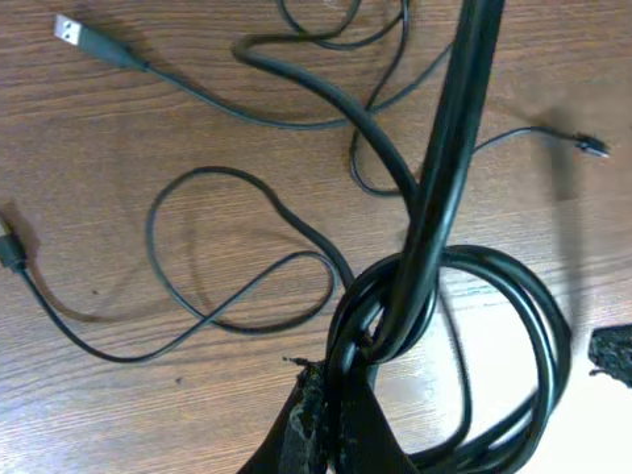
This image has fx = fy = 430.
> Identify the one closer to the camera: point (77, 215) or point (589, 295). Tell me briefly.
Point (77, 215), by the look of it.
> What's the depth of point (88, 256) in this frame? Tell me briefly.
Around 0.267 metres.
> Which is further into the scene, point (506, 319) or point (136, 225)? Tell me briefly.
Point (506, 319) lies farther out.
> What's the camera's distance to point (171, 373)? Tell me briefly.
It's 0.285 metres away.
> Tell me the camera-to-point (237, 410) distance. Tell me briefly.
I'd say 0.294 metres.
